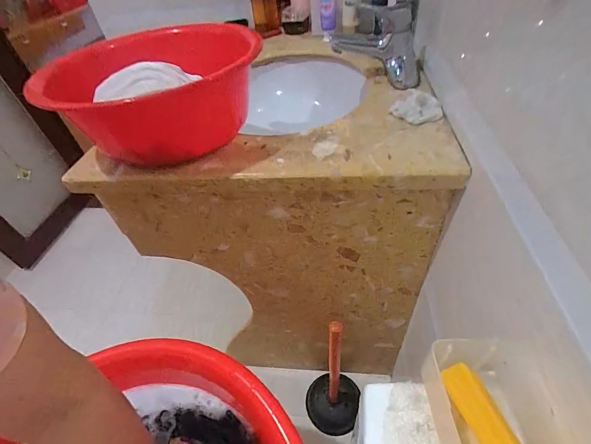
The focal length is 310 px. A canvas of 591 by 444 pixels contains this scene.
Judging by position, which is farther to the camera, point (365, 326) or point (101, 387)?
point (365, 326)

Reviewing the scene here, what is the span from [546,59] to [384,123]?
0.992ft

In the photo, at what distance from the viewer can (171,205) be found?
50.5cm

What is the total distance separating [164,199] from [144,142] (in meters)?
0.096

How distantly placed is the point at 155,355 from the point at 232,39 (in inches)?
20.73

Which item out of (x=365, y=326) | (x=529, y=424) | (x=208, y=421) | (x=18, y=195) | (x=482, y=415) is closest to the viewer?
(x=482, y=415)

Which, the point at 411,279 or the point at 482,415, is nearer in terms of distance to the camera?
the point at 482,415

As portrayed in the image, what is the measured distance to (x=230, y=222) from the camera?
53.7 centimetres

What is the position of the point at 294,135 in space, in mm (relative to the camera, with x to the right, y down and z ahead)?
(-2, -134, 488)

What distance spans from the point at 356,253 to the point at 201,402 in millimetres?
354

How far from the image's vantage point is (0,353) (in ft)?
0.772

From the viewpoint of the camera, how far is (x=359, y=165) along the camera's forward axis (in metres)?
0.411

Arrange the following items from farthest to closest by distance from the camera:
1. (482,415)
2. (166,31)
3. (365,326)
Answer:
(365,326) → (166,31) → (482,415)

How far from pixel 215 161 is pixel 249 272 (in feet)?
0.838

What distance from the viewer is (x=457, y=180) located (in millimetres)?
393

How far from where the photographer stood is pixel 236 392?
0.456 m

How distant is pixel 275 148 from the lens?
0.470 m

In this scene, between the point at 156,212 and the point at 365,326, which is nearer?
the point at 156,212

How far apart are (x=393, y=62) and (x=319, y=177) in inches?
11.68

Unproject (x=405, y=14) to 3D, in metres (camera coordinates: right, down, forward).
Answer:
(0.179, -0.339, 0.511)

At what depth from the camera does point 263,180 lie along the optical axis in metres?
0.431

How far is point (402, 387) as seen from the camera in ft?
0.964

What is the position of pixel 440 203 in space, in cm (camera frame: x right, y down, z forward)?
(20.9, -2.7, 45.2)
